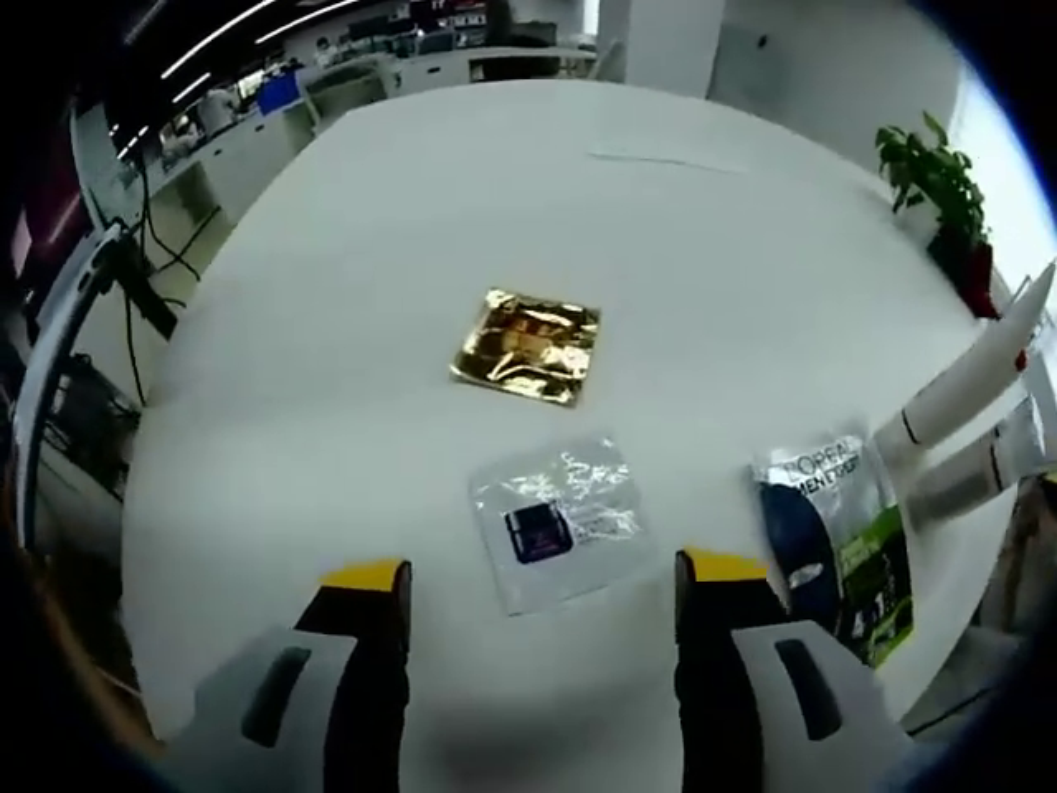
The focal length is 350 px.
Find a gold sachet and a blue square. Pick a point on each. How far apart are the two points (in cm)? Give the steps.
Gold sachet: pixel (529, 346), depth ≈ 17.8 cm
Blue square: pixel (560, 521), depth ≈ 13.5 cm
Difference in the image plane ≈ 7.7 cm
Depth difference = 17.8 - 13.5 = 4.3 cm
Distance = √(difference in the image plane² + depth difference²) = √(7.7² + 4.3²) = 8.8 cm
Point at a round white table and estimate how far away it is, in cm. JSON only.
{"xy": [364, 248], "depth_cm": 22.7}
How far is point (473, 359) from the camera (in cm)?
17.4
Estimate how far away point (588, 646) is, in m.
0.108
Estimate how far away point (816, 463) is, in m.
0.139
